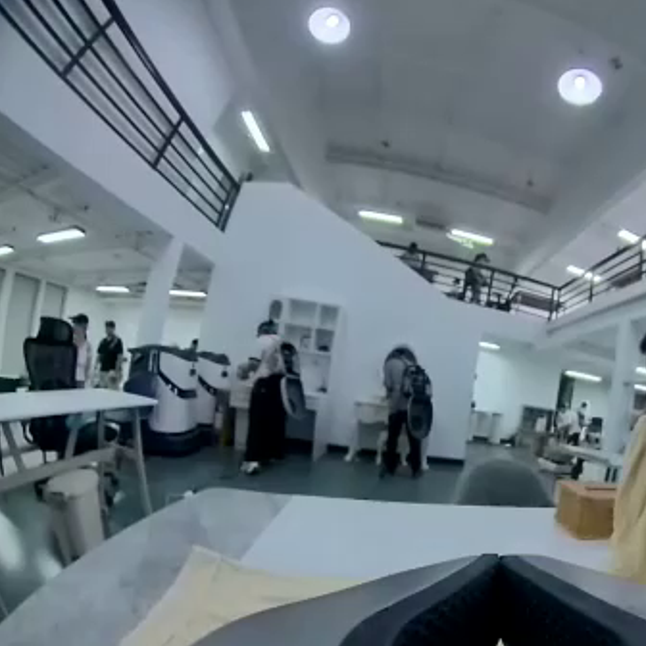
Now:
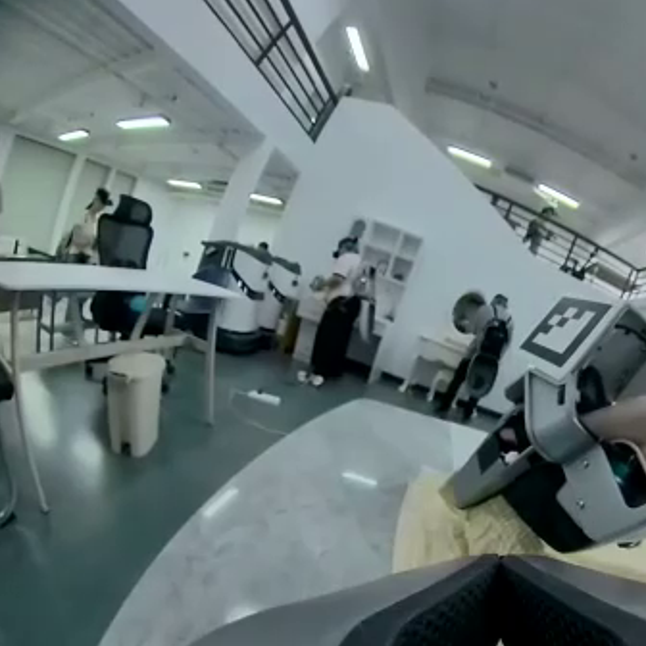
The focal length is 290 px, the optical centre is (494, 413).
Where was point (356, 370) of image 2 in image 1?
[300, 448]
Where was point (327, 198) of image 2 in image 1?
[243, 285]
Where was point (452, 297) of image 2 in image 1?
[380, 356]
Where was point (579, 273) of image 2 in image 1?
[505, 306]
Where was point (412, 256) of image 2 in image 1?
[332, 325]
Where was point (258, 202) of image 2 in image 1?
[183, 297]
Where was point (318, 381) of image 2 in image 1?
[252, 467]
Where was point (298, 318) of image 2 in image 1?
[232, 408]
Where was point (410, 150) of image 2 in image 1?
[313, 224]
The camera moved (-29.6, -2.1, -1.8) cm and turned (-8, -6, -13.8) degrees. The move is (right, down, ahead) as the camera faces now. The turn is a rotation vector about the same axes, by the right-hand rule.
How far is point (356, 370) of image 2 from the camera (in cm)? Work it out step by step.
In image 1: (300, 448)
Lens distortion: too large to triangulate
Estimated depth ≈ 367.1 cm
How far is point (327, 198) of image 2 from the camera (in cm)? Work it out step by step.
In image 1: (243, 285)
Lens distortion: too large to triangulate
Estimated depth ≈ 298.5 cm
